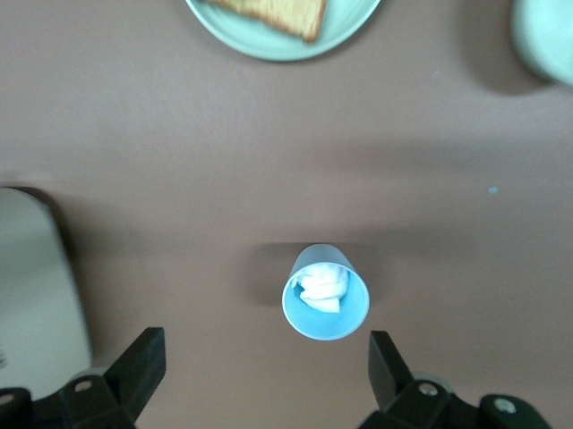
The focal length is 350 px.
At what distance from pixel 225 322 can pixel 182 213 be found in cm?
13.9

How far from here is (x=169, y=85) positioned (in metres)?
0.343

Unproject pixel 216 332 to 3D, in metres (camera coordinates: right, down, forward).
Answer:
(-0.088, 0.137, 0.414)

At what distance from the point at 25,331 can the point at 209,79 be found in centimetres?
29.2

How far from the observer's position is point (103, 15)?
328 mm

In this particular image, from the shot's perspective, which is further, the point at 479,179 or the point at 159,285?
the point at 159,285

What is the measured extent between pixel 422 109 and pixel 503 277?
20.9cm

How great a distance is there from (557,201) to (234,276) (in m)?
0.355

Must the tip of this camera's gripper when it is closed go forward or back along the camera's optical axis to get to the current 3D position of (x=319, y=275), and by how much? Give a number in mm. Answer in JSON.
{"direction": "forward", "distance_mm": 184}

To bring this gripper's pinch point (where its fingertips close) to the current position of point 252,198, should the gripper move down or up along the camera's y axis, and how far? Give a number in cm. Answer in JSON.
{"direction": "up", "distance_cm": 8.3}

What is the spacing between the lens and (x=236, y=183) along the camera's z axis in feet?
1.202

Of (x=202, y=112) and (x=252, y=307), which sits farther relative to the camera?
(x=252, y=307)

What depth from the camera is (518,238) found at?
0.371 meters

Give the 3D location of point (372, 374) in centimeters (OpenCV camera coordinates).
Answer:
(3.5, 6.6, 14.5)

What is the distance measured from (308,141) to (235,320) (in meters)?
0.223

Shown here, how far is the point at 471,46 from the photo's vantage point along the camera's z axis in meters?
0.324

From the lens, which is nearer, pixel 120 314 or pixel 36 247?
pixel 36 247

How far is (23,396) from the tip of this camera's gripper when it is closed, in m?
0.093

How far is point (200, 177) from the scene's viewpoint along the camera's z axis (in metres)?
0.366

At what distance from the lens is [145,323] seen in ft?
1.360

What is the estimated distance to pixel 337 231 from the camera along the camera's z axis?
37.7 cm

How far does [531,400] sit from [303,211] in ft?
1.214

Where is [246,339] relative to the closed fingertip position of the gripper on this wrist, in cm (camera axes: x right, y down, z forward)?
(-4.1, 8.3, 25.1)

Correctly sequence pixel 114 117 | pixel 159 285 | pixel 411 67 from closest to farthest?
1. pixel 411 67
2. pixel 114 117
3. pixel 159 285

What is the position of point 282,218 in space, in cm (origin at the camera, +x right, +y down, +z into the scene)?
(-0.7, 0.0, 37.5)

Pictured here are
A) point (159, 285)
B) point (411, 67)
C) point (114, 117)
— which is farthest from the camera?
point (159, 285)

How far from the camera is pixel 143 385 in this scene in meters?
0.130
